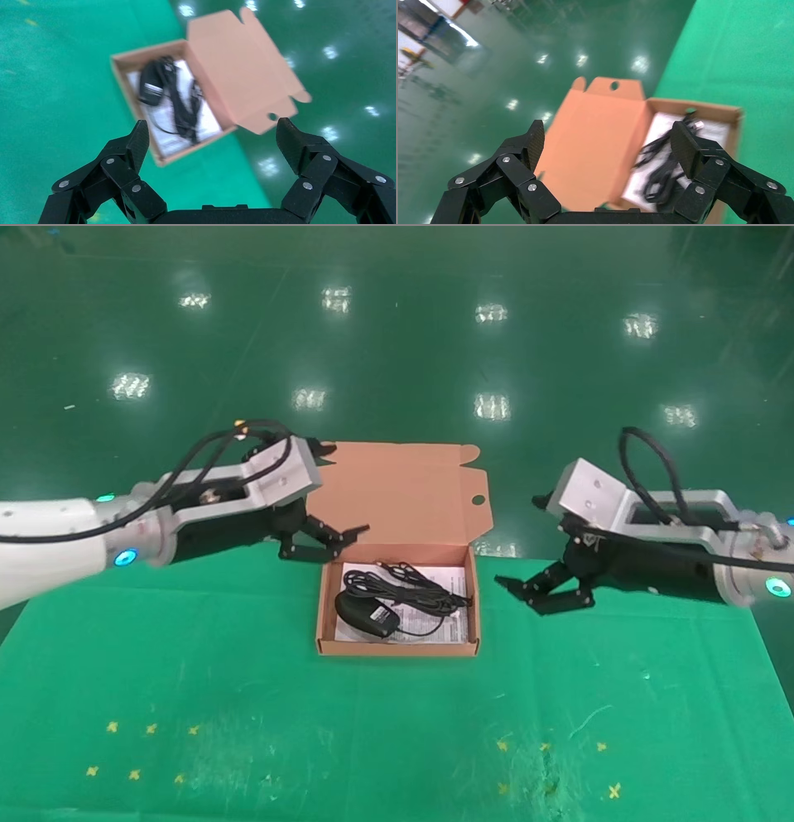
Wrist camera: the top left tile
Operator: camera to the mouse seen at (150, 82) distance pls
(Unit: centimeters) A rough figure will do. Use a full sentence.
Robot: The mouse seen at (150, 82) sits 44 centimeters from the camera.
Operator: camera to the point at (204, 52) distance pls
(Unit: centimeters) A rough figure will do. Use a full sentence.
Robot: The point at (204, 52) sits 48 centimeters from the camera.
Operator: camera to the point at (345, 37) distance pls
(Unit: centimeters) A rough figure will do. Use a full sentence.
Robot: The point at (345, 37) sits 75 centimeters from the camera.
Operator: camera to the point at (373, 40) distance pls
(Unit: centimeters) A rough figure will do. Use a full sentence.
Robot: The point at (373, 40) sits 79 centimeters from the camera.
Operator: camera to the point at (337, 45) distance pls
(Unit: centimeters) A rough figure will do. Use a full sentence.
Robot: The point at (337, 45) sits 73 centimeters from the camera.
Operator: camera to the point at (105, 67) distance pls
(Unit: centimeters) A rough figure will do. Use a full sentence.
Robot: The point at (105, 67) sits 46 centimeters from the camera.
